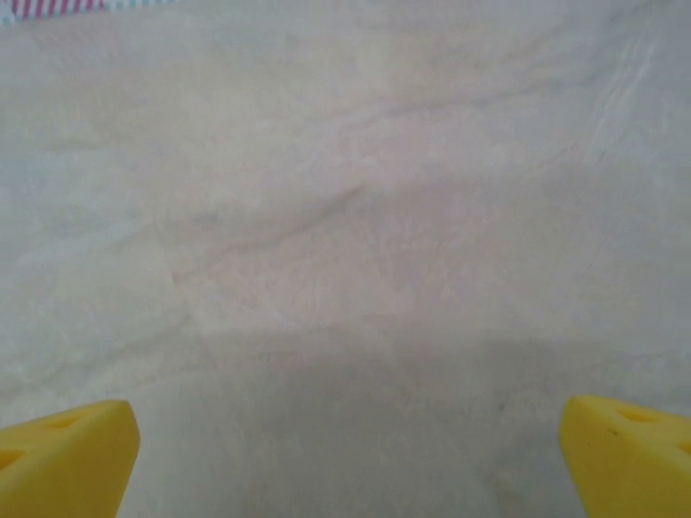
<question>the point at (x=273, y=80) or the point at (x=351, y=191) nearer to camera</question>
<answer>The point at (x=351, y=191)</answer>
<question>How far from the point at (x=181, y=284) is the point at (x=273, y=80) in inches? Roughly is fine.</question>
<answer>6 in</answer>
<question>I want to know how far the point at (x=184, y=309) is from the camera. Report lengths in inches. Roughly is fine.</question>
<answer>7 in</answer>
